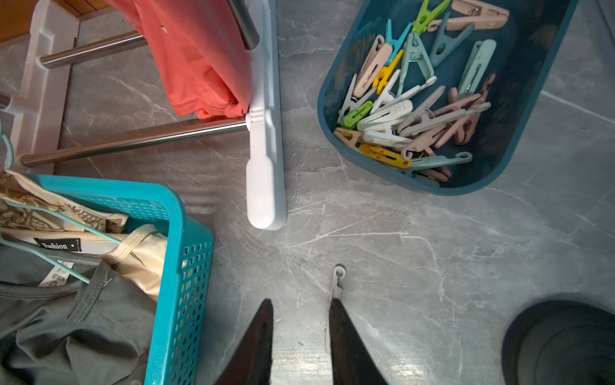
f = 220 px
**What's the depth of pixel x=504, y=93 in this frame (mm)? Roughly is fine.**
211 millimetres

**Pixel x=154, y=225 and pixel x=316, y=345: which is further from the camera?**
Pixel x=154, y=225

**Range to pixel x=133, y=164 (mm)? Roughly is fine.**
329 millimetres

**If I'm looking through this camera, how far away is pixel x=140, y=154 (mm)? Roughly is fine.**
329 millimetres

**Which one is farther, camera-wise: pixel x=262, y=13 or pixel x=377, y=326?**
Pixel x=262, y=13

